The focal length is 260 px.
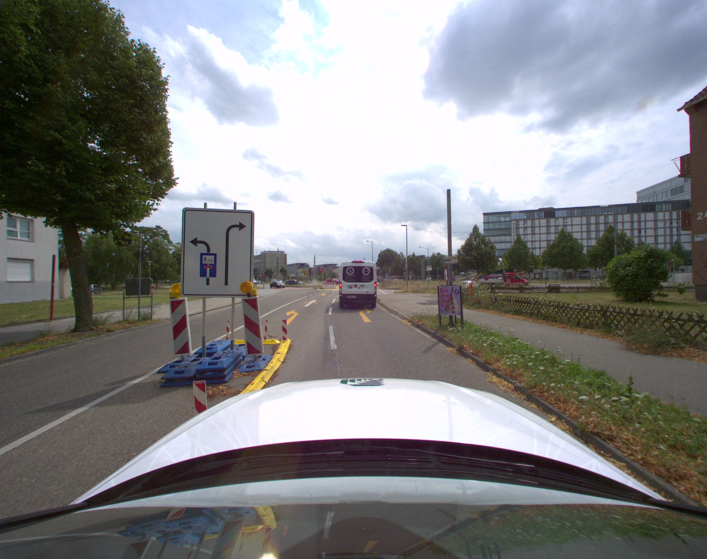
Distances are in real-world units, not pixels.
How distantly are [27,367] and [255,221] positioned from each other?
5275 millimetres

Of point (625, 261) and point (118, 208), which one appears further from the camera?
point (625, 261)

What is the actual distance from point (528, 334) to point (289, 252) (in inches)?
239

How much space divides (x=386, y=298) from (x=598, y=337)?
12852mm

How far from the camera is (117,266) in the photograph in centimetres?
4704

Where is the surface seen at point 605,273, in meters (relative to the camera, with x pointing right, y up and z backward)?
(12.09, 0.23, -12.94)

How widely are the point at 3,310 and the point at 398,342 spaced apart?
62.4ft

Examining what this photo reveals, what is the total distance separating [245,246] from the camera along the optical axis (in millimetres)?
4940

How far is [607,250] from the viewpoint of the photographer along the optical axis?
6059cm

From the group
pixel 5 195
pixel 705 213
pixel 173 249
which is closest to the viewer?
pixel 5 195

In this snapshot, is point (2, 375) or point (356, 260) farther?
point (356, 260)

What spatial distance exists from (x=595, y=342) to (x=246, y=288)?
7.28 m

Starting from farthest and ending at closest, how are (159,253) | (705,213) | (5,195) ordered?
(159,253)
(705,213)
(5,195)

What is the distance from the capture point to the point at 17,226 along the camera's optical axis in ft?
56.7

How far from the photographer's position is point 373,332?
25.4 ft

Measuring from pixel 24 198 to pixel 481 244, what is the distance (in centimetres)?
7021

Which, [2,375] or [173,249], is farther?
[173,249]

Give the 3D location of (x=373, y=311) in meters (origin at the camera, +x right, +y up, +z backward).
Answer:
(0.75, -1.59, -12.92)

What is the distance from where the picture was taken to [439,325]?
7589mm

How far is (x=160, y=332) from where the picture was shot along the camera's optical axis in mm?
8630

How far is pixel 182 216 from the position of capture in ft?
15.8

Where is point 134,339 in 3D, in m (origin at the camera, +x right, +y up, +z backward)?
(-6.57, -1.77, -7.75)

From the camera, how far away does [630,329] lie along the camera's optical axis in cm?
509
